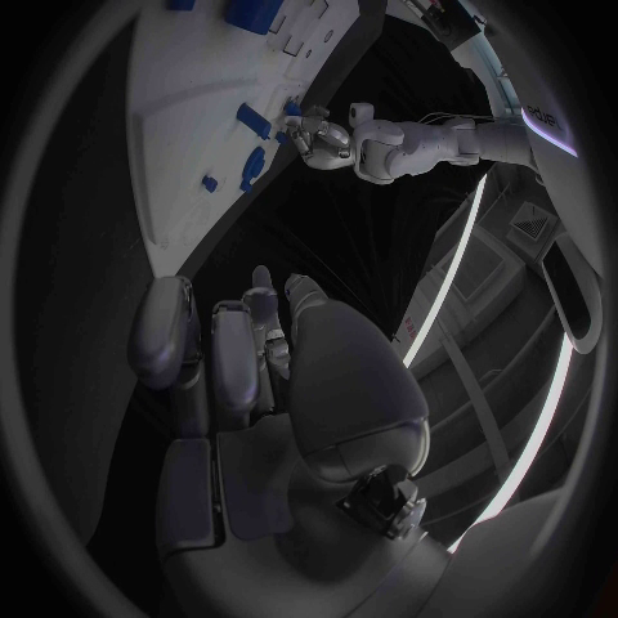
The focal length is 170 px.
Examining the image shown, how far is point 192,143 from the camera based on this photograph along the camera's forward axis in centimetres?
10.2

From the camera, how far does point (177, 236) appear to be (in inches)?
7.13

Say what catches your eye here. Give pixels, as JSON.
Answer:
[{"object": "board", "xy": [193, 115]}]

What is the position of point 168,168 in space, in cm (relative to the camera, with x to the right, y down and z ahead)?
(-10.6, -8.8, 9.4)

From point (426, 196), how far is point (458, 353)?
4.670 ft

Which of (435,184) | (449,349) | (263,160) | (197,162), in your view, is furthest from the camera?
(449,349)

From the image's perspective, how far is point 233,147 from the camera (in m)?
0.169

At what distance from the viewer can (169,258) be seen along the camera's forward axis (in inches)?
7.38

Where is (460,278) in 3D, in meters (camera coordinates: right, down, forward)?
(1.988, -0.301, 1.671)

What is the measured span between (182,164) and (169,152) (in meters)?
0.023

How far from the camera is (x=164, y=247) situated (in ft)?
0.534

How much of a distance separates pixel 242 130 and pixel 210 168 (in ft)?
0.176

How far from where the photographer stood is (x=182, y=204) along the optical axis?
0.471ft

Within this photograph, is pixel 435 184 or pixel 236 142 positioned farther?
pixel 435 184

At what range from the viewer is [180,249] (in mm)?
210

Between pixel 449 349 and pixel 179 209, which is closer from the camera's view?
pixel 179 209

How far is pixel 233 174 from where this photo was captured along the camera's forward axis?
0.804 ft

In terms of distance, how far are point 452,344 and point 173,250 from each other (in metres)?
2.256
